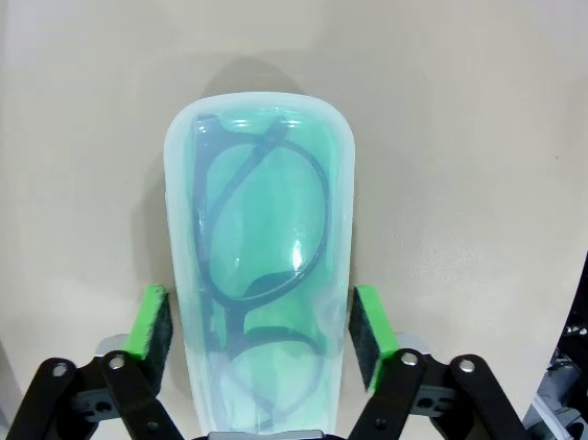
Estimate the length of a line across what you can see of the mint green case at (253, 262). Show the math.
Physical size ≈ 6.2 cm
Opposite edges: (173, 262), (348, 262)
Apparent size = 348 - 173 = 175 px
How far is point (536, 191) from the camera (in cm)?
15.4
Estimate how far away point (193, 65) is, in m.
0.129
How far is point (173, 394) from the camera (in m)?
0.169
